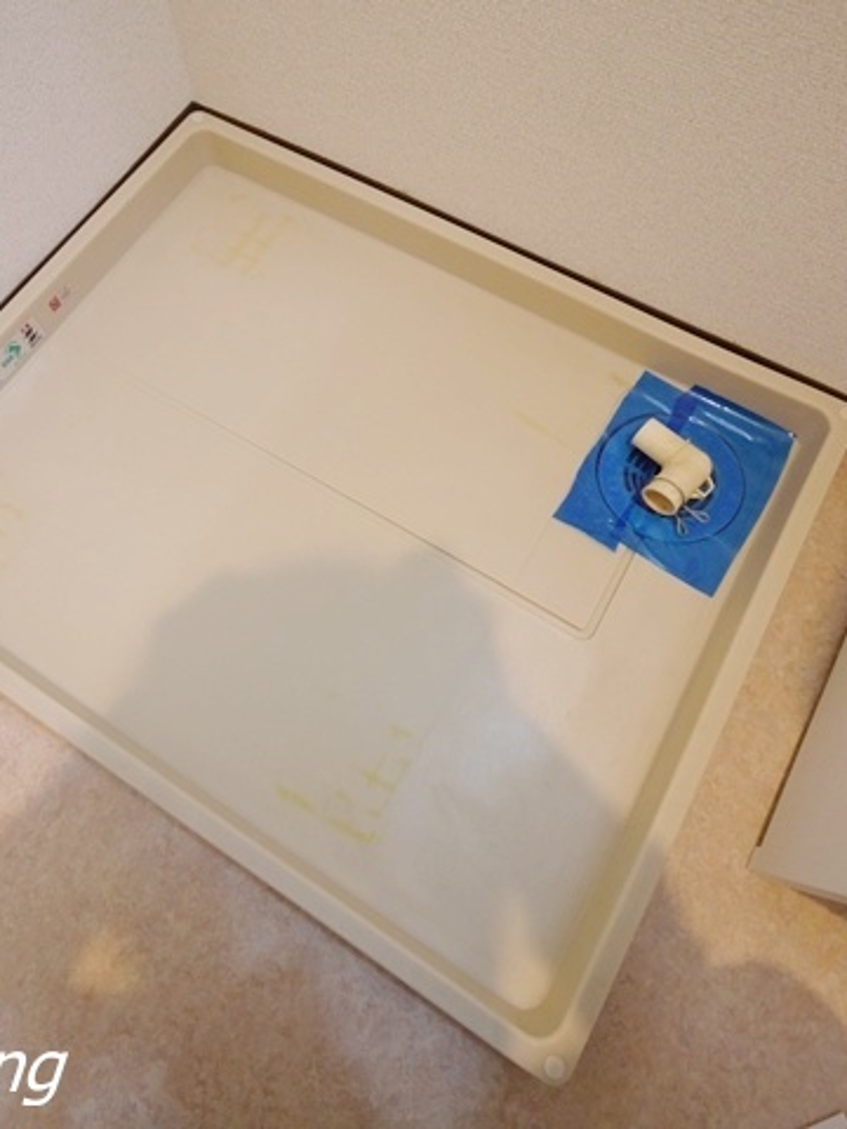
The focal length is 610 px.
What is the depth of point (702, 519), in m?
0.590
